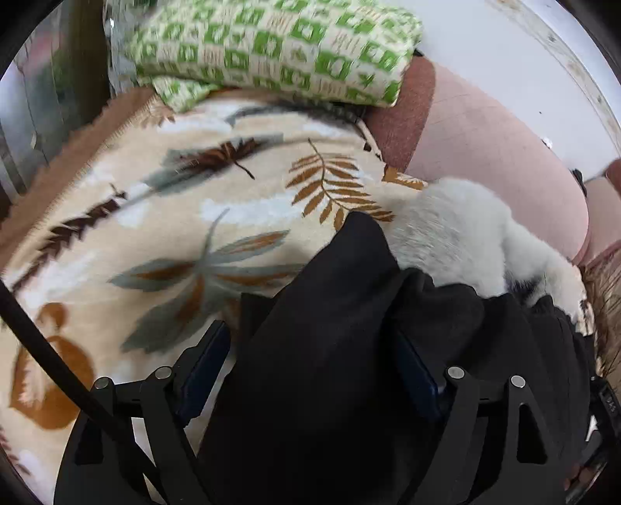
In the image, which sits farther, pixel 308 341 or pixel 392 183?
pixel 392 183

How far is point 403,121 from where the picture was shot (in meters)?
0.333

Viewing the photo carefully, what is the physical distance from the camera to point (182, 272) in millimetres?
174

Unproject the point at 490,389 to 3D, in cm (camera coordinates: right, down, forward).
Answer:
(6.2, 4.5, 5.5)

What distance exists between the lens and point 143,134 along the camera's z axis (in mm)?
261

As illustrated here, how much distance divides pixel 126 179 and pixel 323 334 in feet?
0.949

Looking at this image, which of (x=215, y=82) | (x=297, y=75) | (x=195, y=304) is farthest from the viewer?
(x=215, y=82)

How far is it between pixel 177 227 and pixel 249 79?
0.255m

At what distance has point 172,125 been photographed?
277 mm

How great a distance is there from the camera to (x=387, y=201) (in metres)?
0.293

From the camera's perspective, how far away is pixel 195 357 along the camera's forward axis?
78 mm

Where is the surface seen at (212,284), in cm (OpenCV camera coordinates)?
(-7.6, 2.0, 17.6)

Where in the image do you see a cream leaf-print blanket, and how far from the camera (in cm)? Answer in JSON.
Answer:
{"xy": [186, 218], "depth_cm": 20.6}

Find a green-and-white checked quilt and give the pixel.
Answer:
(272,47)

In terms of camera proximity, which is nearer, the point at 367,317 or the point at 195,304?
the point at 367,317

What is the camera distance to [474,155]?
32.0 centimetres

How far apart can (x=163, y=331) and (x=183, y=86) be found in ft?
1.276

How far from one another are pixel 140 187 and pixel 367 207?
0.262 metres

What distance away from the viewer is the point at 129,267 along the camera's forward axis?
0.527ft
